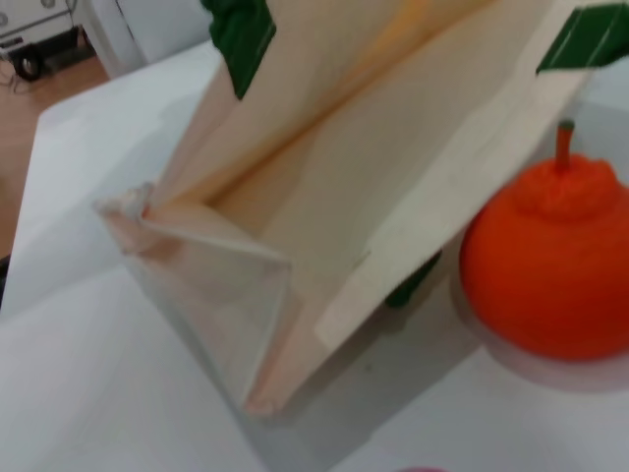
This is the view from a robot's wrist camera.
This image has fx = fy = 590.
Who is nearer to the camera, the orange fruit at (550, 266) or pixel (77, 129)?

orange fruit at (550, 266)

Distance of the orange fruit at (550, 266) relative to pixel (77, 129)? (in inches) Just the number.

21.7

From where the camera is, is pixel (119, 403) the more distant one compared to pixel (198, 67)?

no

Say which is nearer to the lens: pixel (1, 137) or pixel (51, 411).

pixel (51, 411)

